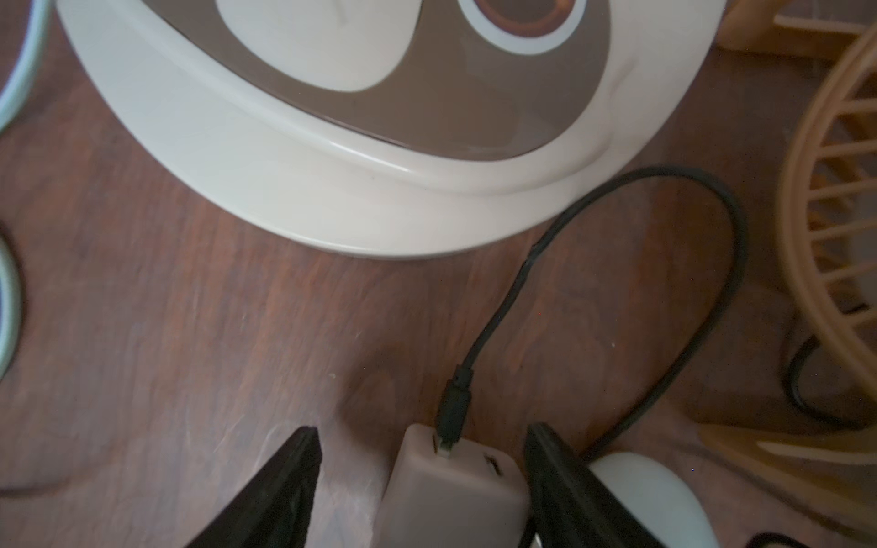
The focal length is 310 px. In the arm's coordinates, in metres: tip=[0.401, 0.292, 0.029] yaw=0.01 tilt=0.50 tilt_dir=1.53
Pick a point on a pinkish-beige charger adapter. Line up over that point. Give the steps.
Pinkish-beige charger adapter: pixel (455, 501)
Going straight down, the gripper lands at: (425, 444)
Error right in the image ~ 0.008 m
Error up in the image ~ -0.011 m
Image right, in the arm's axes = (cos(yaw), sin(yaw)) = (cos(0.01), sin(0.01)) = (1.000, 0.010)
Image up, in the arm's axes = (-sin(yaw), cos(yaw)) = (-0.010, 1.000)
Move = error right * image right + error up * image up = 0.008 * (1.000, 0.010) + (-0.011) * (-0.010, 1.000) = (0.008, -0.011) m
Target = tip + move = (0.401, 0.292) + (0.008, -0.011) = (0.409, 0.281) m
Distance to move = sqrt(0.008**2 + (-0.011)**2) = 0.014 m
Lined up before moving (within 0.02 m)? 0.014 < 0.02, so yes
